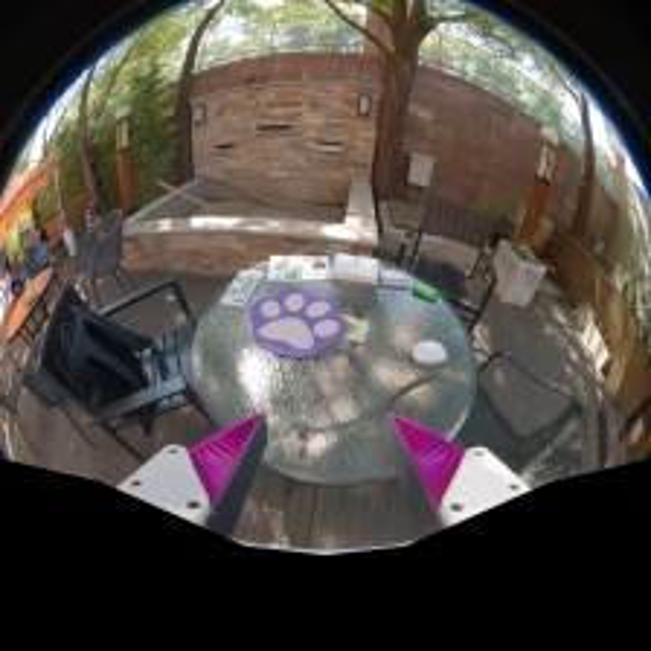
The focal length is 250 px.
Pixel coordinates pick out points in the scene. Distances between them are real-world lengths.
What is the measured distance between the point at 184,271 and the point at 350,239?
1.49m

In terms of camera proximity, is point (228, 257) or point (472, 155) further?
point (472, 155)

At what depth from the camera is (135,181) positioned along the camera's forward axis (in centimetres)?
224.2

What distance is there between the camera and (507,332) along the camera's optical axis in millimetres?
1788

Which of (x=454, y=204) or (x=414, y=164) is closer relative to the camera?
(x=454, y=204)

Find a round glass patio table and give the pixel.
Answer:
(277, 393)

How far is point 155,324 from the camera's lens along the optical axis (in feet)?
5.17

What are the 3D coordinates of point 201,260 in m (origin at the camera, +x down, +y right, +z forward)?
(-0.539, -1.035, 1.901)

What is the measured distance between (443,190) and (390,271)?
3.09 meters

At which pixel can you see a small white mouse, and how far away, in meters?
(431, 350), 0.599 meters

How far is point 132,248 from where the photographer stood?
6.008 feet

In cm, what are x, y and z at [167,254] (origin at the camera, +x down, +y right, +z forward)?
(-62.4, -140.8, 187.2)

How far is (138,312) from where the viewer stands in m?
1.64

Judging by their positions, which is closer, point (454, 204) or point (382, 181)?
point (454, 204)

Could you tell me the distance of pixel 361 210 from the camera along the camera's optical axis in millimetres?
2016

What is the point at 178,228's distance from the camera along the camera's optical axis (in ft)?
5.55

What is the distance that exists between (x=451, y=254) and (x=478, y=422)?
2071 millimetres

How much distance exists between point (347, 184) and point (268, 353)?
308.2 cm

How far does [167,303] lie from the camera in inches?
68.28
